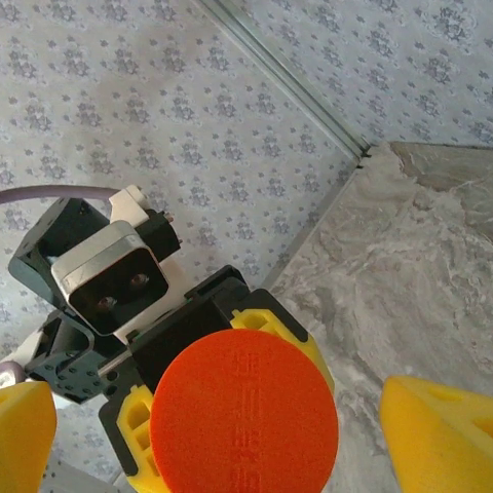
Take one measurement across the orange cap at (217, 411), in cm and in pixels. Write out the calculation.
Real size ≈ 3.7 cm
Endpoints: (151, 411), (335, 411)
Size in the image = 335 − 151 = 184 px
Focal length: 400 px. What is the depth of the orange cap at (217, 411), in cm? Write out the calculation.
Distance from the camera = focal length × real size / size in the image = 400 × 3.7 / 184 = 8.0 cm
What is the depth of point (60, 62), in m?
0.684
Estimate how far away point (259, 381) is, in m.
0.082
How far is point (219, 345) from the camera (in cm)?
8.7
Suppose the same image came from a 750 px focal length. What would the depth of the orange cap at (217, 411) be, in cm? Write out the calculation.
Distance from the camera = focal length × real size / size in the image = 750 × 3.7 / 184 = 15.1 cm
